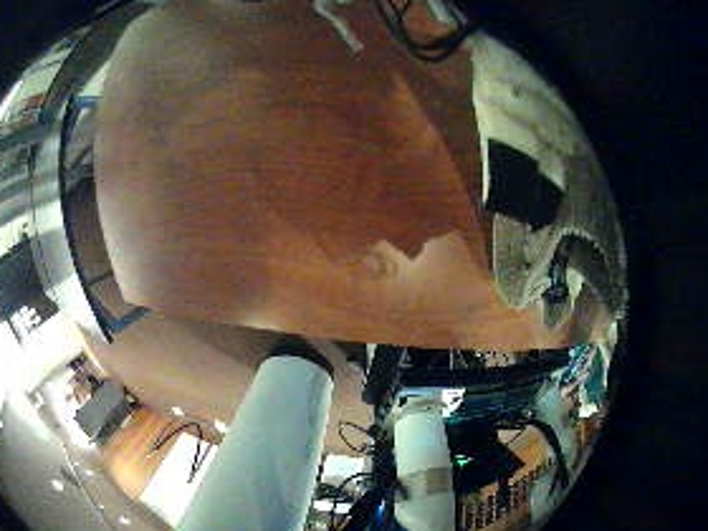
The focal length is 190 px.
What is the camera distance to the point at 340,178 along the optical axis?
136mm

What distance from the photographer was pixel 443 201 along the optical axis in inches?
5.67

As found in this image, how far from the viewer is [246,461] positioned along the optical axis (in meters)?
0.38

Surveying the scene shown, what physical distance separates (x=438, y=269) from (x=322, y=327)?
4.58 inches

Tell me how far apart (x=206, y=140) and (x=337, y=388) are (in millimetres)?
1489

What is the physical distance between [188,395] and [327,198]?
2.81 meters

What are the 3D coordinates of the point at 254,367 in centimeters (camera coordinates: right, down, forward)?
(-71.0, 76.8, 113.8)

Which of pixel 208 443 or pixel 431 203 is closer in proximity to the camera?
pixel 431 203

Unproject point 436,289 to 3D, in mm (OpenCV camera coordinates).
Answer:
(72, 19, 167)

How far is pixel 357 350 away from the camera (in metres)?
1.09

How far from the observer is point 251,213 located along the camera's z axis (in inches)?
5.43

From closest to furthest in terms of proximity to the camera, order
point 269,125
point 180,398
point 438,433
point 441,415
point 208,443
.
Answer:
point 269,125
point 438,433
point 441,415
point 180,398
point 208,443

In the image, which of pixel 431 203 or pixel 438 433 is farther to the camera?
pixel 438 433

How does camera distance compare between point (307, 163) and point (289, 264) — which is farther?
point (289, 264)

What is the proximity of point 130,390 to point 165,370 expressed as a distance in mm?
3245

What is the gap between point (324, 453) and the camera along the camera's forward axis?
178.3cm

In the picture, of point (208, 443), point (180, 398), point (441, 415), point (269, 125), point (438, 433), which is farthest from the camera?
point (208, 443)

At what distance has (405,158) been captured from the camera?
133mm

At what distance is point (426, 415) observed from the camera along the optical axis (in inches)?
10.54

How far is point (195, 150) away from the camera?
0.375 ft

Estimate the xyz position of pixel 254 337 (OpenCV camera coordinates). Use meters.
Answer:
(-0.625, 0.464, 1.038)

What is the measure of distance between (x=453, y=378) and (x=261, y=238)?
378 mm

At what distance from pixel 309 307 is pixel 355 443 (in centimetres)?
233.1
